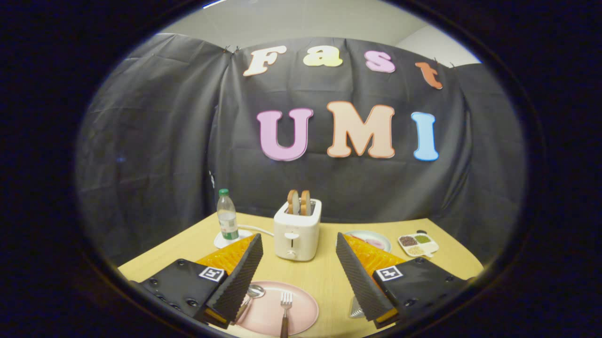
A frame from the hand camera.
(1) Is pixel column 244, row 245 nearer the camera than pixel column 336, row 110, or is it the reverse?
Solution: Pixel column 244, row 245.
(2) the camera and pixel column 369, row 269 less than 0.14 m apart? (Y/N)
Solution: Y.
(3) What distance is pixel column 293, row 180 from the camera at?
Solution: Approximately 0.81 m.
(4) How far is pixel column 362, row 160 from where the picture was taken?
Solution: Approximately 0.73 m.
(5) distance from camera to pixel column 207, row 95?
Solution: Approximately 0.78 m.
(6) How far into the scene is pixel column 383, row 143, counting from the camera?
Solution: Approximately 0.70 m.
